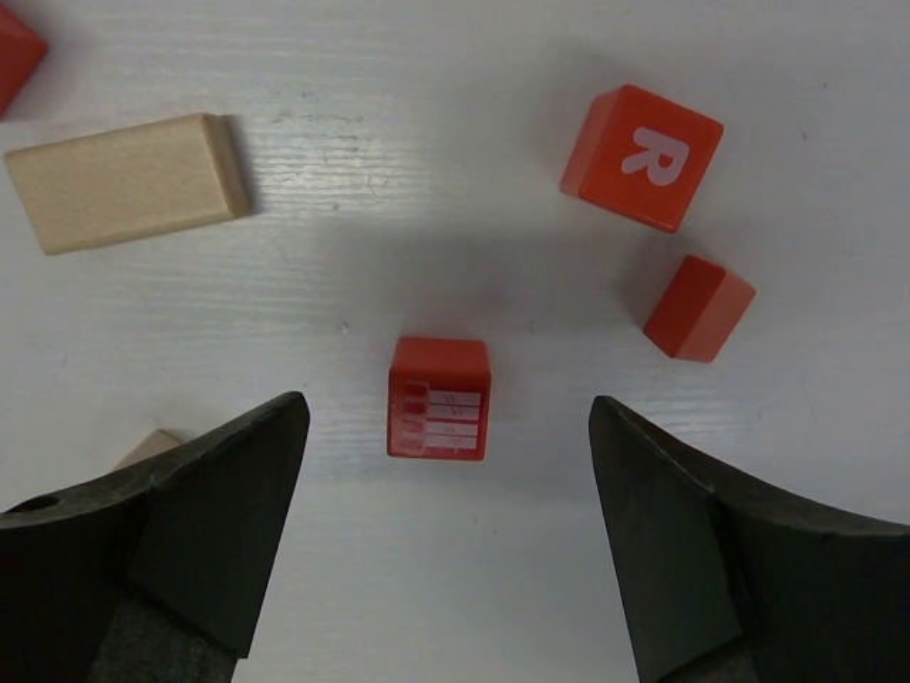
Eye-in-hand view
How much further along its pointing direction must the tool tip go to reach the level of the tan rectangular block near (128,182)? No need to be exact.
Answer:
The tan rectangular block near (128,182) is 5cm ahead.
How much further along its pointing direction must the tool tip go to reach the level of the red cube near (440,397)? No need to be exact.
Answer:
The red cube near (440,397) is 1cm ahead.
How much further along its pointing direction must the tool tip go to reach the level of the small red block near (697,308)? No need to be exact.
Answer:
The small red block near (697,308) is 3cm ahead.
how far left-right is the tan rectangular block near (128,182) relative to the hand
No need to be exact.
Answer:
About 9cm to the left, I think.
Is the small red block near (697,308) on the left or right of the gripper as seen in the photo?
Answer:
Easy: right.
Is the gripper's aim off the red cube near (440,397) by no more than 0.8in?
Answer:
Yes.
